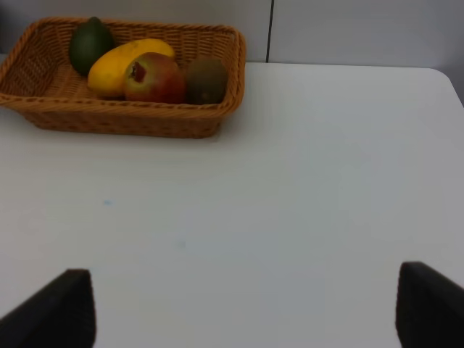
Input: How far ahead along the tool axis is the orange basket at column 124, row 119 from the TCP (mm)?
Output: 411
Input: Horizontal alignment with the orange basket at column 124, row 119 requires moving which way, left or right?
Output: left
